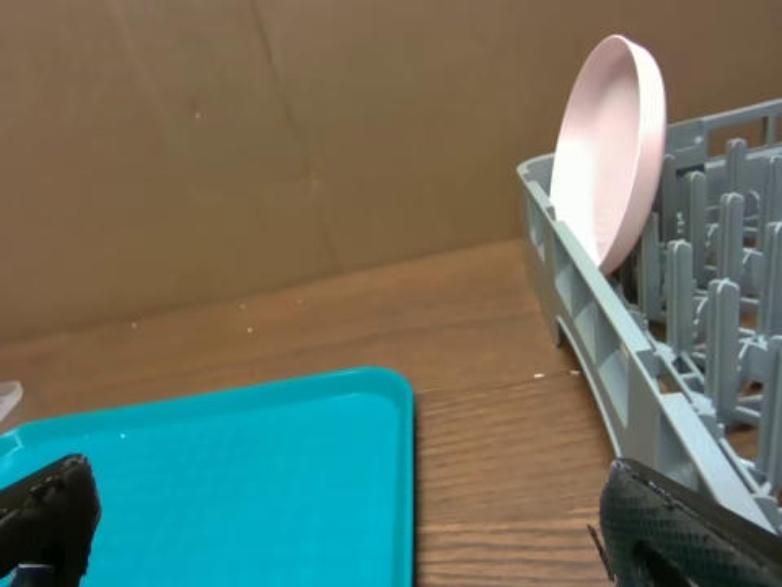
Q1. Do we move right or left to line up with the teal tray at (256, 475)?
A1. left

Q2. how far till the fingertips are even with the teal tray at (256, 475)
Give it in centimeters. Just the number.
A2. 21.6

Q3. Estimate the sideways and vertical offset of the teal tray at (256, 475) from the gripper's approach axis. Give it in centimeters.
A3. left by 6.6 / down by 20.4

